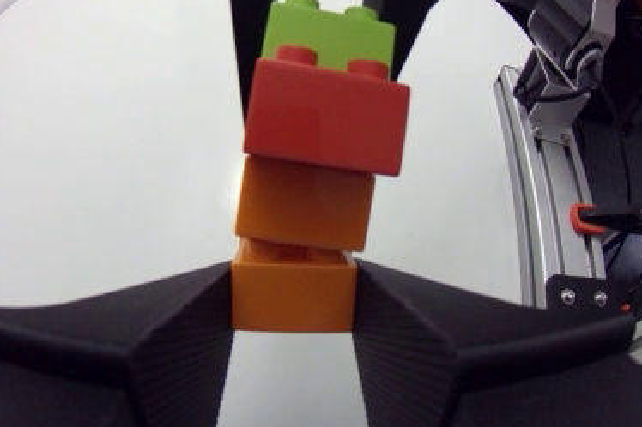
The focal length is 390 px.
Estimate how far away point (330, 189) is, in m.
0.090
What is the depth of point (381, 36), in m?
0.093
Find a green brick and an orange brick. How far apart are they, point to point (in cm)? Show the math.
Green brick: at (349, 36), depth: about 9.2 cm
Orange brick: at (306, 201), depth: about 9.0 cm
Offset in the image plane: about 4.1 cm
Depth offset = 9.2 - 9.0 = 0.2 cm
Straight-line distance = sqrt(offset in the image plane^2 + depth offset^2) = sqrt(4.1^2 + 0.2^2) = 4.1 cm
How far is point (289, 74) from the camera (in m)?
0.076
